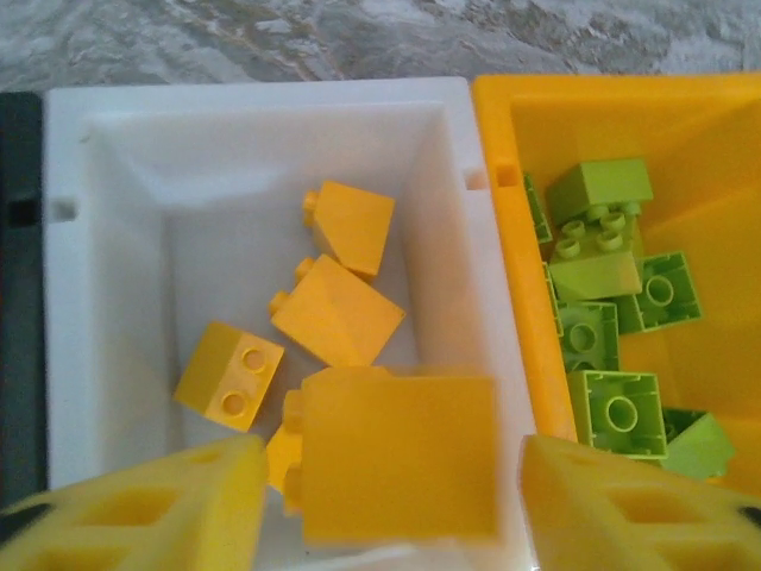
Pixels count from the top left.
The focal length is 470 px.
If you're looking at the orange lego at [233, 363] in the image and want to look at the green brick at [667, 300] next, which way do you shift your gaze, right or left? right
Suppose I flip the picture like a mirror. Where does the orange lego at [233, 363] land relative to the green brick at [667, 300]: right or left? right
